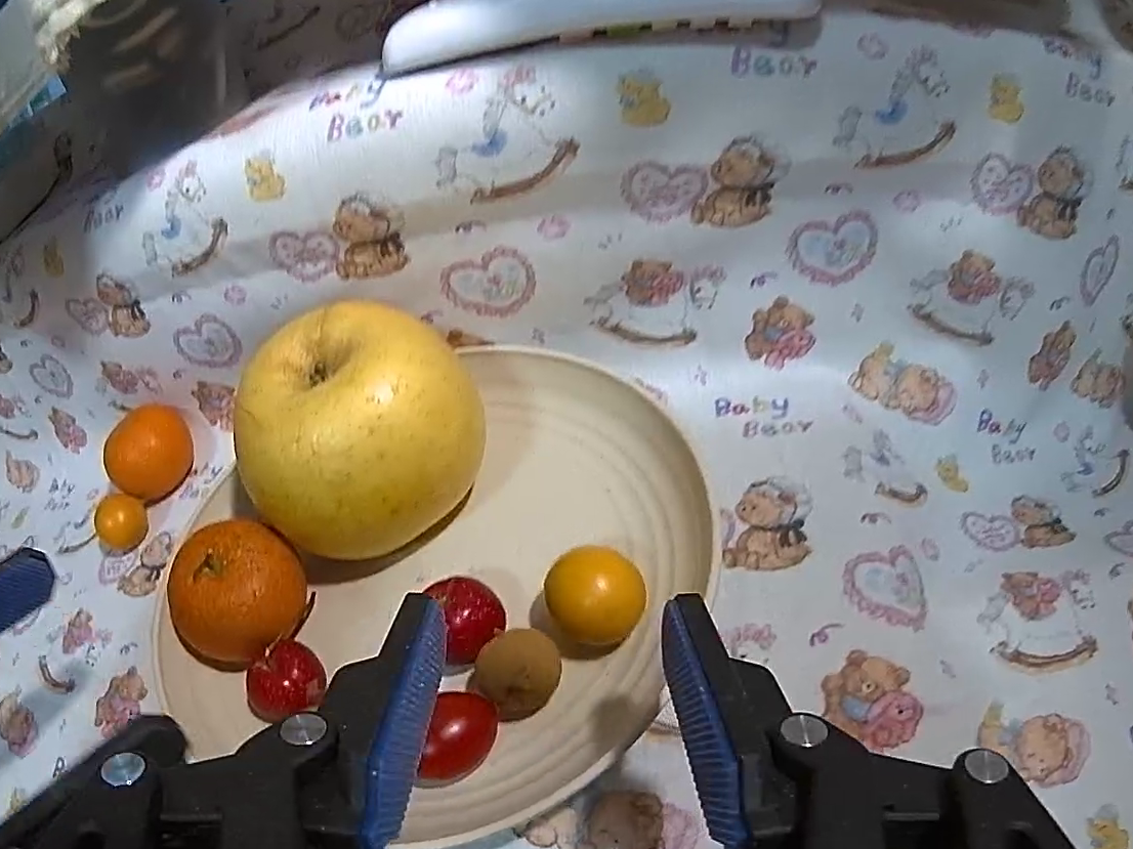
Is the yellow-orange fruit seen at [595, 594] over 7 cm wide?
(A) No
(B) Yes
(A)
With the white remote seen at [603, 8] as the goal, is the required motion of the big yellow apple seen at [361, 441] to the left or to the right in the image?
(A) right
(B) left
(A)
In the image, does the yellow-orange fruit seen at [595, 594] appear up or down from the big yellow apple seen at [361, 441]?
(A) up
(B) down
(B)
